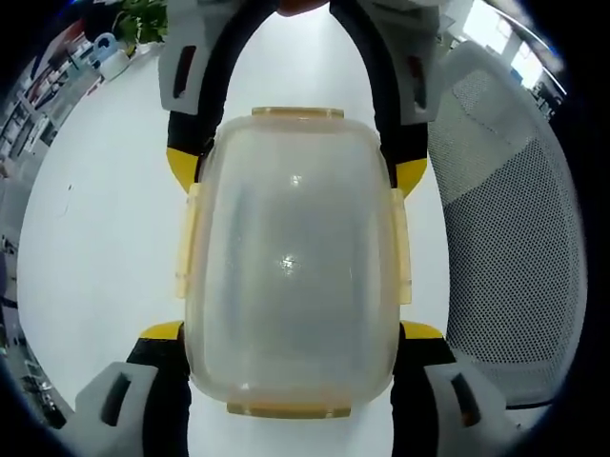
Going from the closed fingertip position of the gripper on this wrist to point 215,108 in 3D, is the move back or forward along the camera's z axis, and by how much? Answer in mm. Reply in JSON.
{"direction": "back", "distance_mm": 45}

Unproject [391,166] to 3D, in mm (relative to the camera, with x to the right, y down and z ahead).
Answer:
(50, -35, 98)

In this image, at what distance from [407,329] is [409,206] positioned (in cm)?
13.5

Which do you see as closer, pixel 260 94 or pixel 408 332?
pixel 408 332

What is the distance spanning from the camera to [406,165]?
94 millimetres

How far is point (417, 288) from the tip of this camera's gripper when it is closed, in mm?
115

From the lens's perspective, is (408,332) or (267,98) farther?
(267,98)

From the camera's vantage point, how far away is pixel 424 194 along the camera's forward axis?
184 mm

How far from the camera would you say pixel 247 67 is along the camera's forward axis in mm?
244

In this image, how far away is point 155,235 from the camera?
16.4cm

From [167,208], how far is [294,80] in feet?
0.777

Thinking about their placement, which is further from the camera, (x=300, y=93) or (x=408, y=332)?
(x=300, y=93)

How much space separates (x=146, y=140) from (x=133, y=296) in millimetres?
208

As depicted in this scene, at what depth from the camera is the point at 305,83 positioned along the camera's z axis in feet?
0.748

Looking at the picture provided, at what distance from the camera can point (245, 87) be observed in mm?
225

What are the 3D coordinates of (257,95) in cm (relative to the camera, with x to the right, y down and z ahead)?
(-5.6, -17.8, 21.8)

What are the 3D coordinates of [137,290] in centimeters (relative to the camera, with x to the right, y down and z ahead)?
(-16.5, 6.1, 14.8)

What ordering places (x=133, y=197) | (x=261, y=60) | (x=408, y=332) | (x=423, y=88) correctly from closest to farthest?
(x=423, y=88), (x=408, y=332), (x=133, y=197), (x=261, y=60)

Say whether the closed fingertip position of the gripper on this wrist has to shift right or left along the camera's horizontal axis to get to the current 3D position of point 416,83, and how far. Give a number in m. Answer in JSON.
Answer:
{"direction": "right", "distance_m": 0.052}

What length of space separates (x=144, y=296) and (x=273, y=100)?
10.54 inches

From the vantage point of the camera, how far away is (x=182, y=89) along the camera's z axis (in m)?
0.062

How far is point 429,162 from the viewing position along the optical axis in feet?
0.652

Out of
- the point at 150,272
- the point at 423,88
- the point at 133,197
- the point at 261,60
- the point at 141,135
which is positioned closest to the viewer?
the point at 423,88

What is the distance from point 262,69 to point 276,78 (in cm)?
4.5

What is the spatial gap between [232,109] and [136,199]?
159mm

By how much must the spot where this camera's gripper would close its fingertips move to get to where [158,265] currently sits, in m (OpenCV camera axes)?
(-0.133, -0.017, 0.032)

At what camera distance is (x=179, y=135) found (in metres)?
0.082
